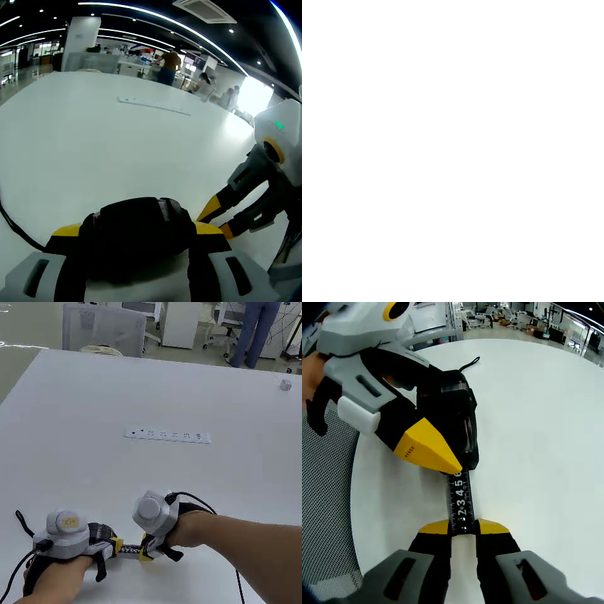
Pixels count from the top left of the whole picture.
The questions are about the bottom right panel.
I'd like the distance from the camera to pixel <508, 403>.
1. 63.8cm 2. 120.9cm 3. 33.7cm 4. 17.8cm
4.
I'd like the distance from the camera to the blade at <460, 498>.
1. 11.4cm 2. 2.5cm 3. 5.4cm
1.
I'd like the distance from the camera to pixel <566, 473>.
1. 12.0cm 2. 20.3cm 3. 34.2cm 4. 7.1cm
1.
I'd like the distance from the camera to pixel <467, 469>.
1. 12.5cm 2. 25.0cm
1.
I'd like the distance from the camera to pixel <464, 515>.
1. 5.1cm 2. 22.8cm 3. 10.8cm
3.
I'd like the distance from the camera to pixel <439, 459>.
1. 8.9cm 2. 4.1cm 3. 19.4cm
1.
